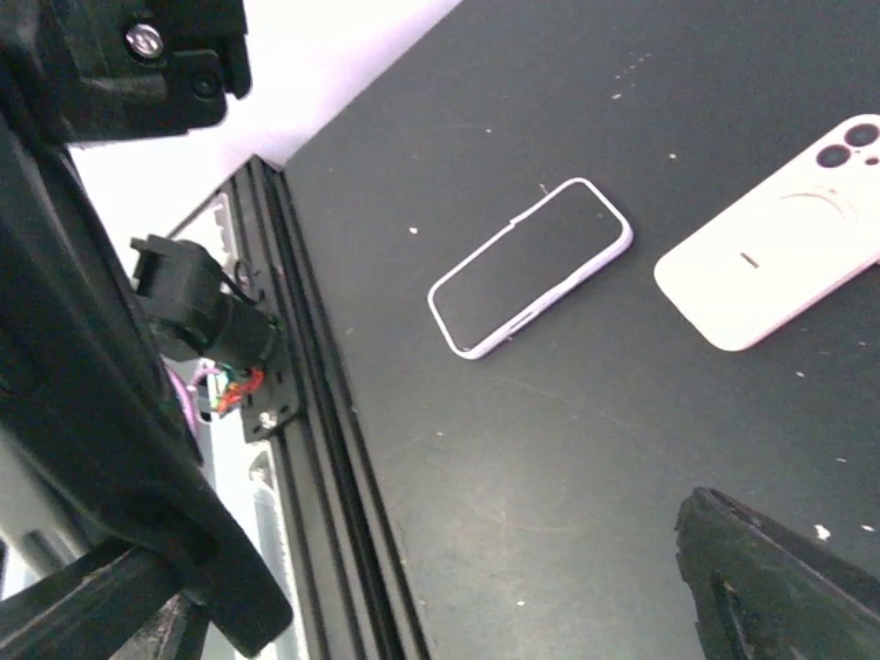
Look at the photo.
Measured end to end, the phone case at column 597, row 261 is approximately 6.0 inches.
